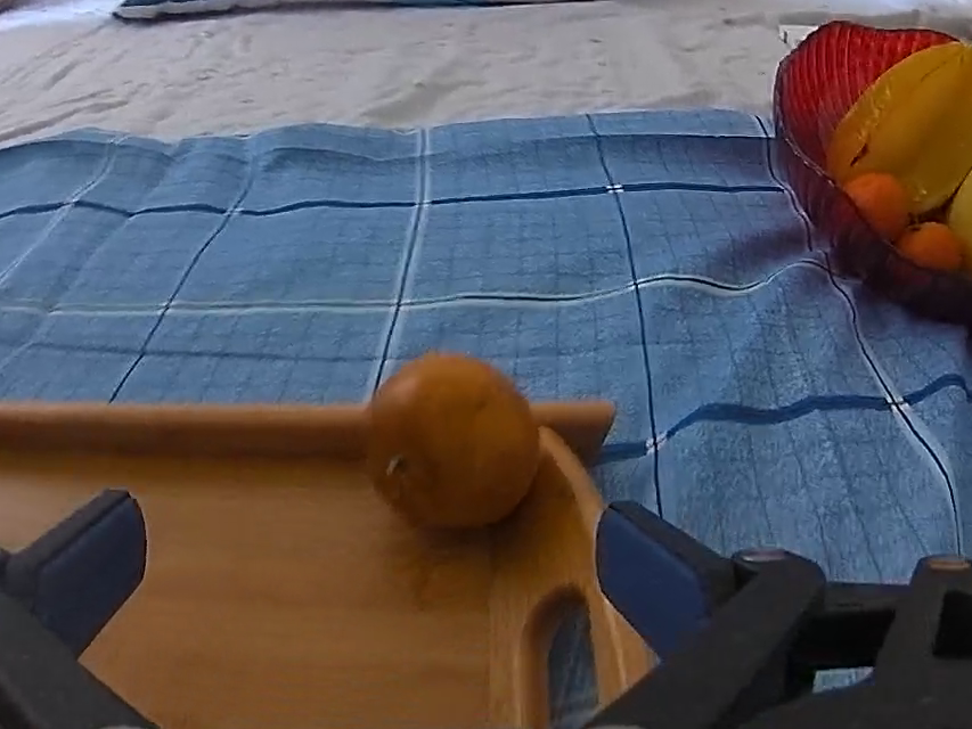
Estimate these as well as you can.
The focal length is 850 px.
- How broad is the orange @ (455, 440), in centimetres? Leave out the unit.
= 4.9
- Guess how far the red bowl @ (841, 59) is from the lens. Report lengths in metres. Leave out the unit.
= 0.424
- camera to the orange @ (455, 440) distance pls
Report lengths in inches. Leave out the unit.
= 9.2
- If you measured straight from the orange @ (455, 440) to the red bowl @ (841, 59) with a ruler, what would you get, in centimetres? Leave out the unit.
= 35.8
